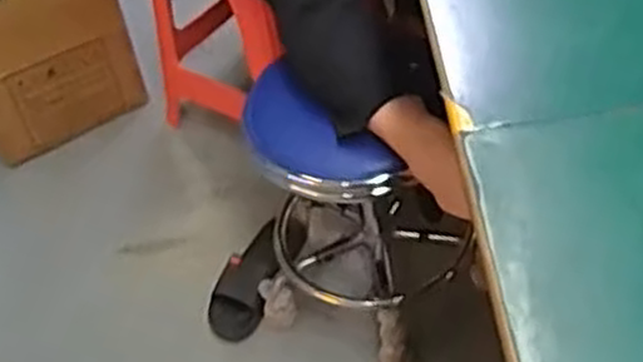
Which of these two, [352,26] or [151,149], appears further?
[151,149]

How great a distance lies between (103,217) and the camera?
5.241 ft

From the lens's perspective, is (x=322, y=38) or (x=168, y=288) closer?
(x=322, y=38)

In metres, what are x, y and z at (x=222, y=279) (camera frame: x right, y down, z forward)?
(-0.156, 0.158, 1.459)

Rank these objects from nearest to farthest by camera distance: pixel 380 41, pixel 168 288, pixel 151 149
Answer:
pixel 380 41 → pixel 168 288 → pixel 151 149

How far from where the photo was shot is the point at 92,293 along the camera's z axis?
4.973 feet

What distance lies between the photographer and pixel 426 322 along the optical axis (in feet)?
4.27

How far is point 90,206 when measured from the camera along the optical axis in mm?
1611

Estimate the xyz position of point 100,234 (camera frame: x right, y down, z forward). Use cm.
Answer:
(-37.5, 9.1, 157.7)

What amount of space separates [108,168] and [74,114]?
0.16 metres

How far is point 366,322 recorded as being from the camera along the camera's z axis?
4.404 ft

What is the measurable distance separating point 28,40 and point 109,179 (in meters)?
0.28

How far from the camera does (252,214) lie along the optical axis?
1.62m

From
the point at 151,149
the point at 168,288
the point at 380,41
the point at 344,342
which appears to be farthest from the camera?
the point at 151,149

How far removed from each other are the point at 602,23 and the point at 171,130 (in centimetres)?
116.8

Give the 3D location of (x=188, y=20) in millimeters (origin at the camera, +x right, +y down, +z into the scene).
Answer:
(-249, -304, 1695)

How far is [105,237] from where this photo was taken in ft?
5.17

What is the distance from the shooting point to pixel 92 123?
1791 mm

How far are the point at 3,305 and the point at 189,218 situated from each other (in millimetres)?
326

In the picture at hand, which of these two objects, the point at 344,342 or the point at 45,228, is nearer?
the point at 344,342

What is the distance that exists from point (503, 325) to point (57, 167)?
131.5cm

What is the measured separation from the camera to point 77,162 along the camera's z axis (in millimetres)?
1689

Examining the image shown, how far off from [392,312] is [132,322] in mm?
465
